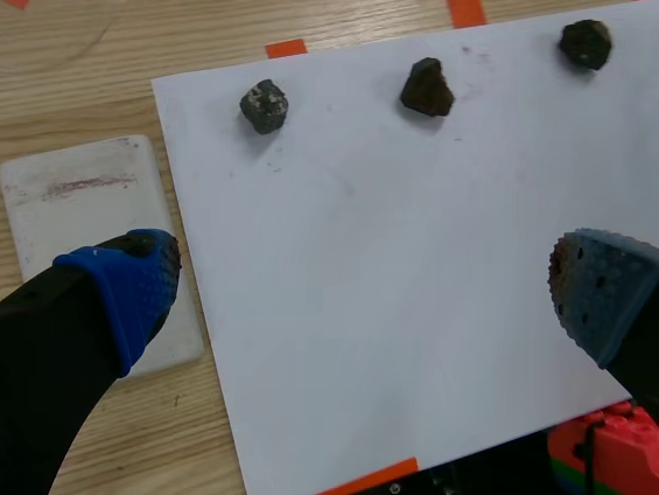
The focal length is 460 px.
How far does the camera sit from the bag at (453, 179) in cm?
I can't see the bag here.
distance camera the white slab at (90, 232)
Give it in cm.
19.0 cm
